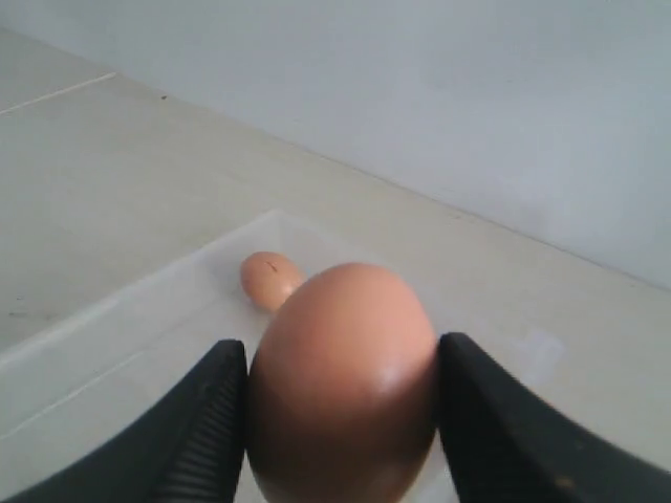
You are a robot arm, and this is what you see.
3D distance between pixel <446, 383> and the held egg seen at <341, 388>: 26 mm
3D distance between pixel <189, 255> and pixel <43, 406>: 171 mm
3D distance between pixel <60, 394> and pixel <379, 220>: 317 mm
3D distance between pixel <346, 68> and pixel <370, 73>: 29 mm
